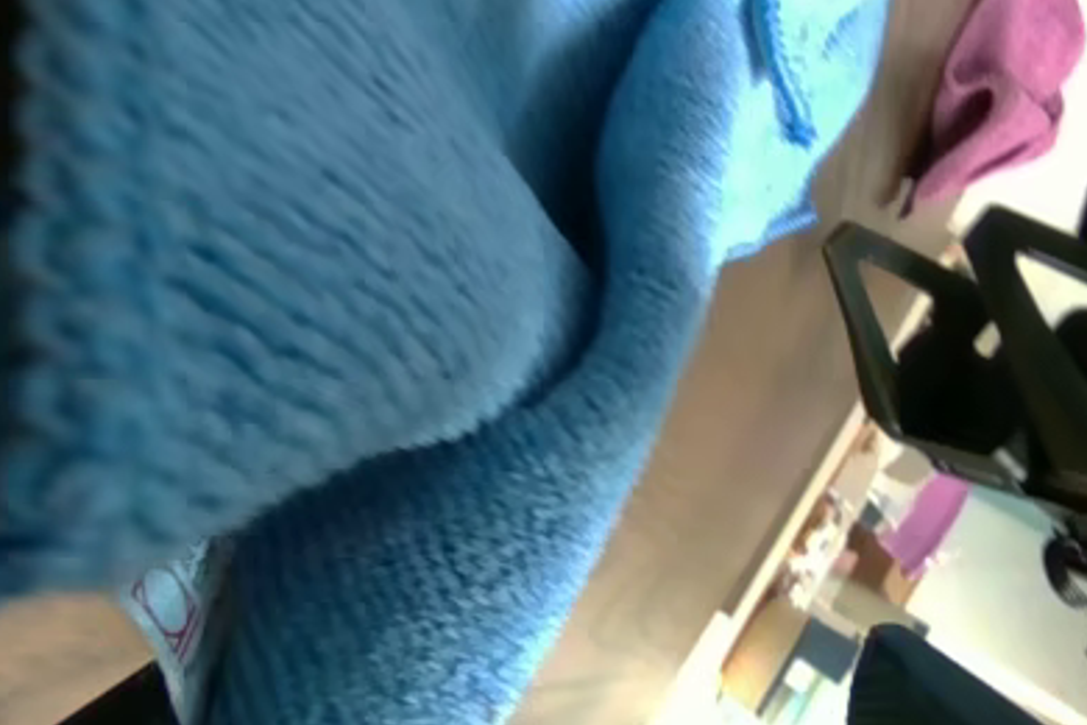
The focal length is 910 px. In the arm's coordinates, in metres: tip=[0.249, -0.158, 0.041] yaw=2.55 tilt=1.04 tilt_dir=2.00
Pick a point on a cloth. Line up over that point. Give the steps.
Cloth: at (416, 146)
Spot straight below the gripper: (525, 657)
Offset right in the image ≈ 0.019 m, after correcting for the viewing angle (in raw pixels, the point is left of the landing spot)
Offset up in the image ≈ 0.045 m
Image right, in the arm's axes = (cos(yaw), sin(yaw)) = (cos(2.55), sin(2.55)) = (-0.830, 0.558)
Image up, in the arm's axes = (-sin(yaw), cos(yaw)) = (-0.558, -0.830)
Move = offset right × image right + offset up × image up = 0.019 × (-0.830, 0.558) + 0.045 × (-0.558, -0.830) = (-0.041, -0.027) m
Target = tip + move = (0.249, -0.158) + (-0.041, -0.027) = (0.208, -0.185) m
Length of the move = √((-0.041)² + (-0.027)²) = 0.049 m
Lined up already (within 0.02 m)? 0.049 ≥ 0.02, so no
